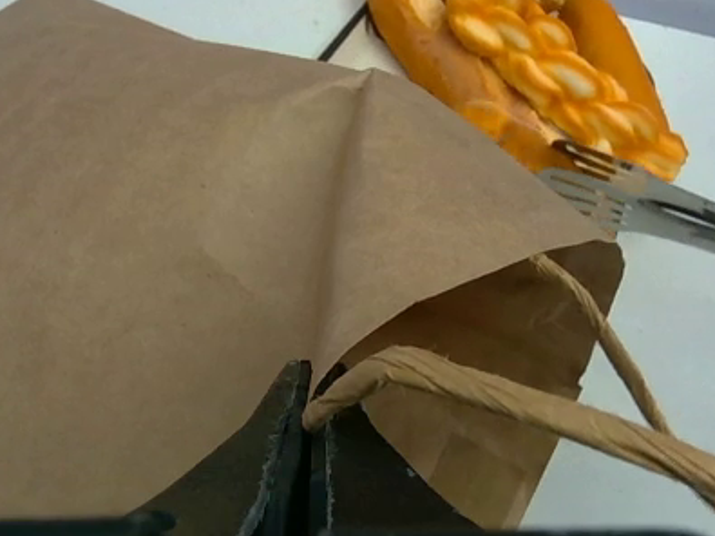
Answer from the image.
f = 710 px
From this vantage point, how far off is the point at (272,15) (mm)? Format: JSON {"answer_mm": 555}
distance camera the point at (587,13)
Use mm. Format: JSON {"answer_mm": 608}
How much more remote from the camera is the point at (632,149) than the point at (625,518) (mm)? Format: JSON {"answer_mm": 70}
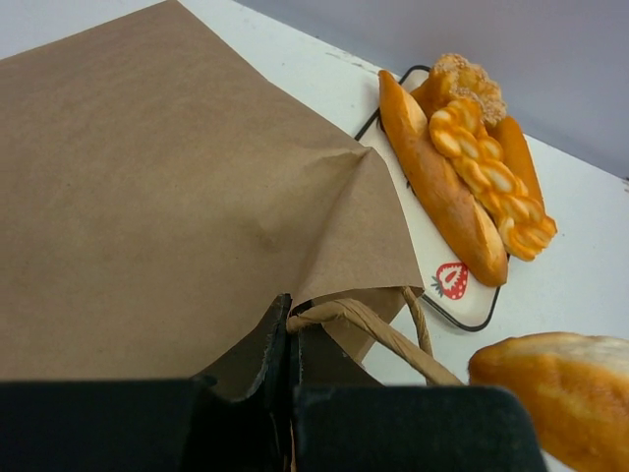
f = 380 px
From this vantage point, how far off is the point at (596,129) (mm)? Format: JSON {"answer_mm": 690}
distance camera the point at (546,268)
Use mm. Format: JSON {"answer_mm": 569}
How much more remote from the camera is the point at (537,146) than the point at (453,247) (mm)? Format: JSON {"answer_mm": 194}
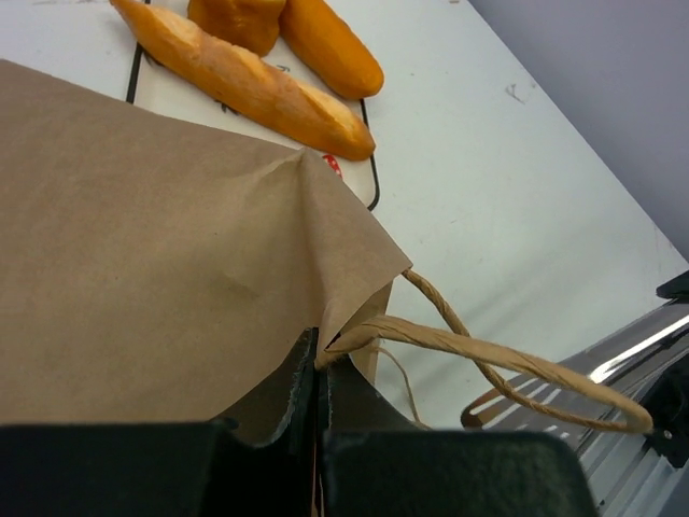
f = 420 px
From this vantage point, how far off is the point at (659,457) (mm)? Format: JSON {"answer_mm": 461}
distance camera the point at (437,83)
Use mm. Format: JSON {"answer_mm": 651}
How much more remote from the camera is the point at (623,37) than the point at (387,127) (mm)? Format: JSON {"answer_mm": 123}
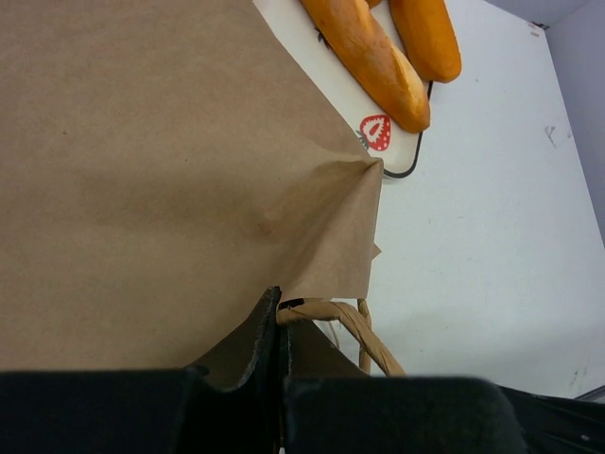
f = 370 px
From this vantage point, how far off is the point at (21,134) (mm)? Format: JSON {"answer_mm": 231}
distance camera the point at (63,26)
Use mm. Format: JSON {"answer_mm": 252}
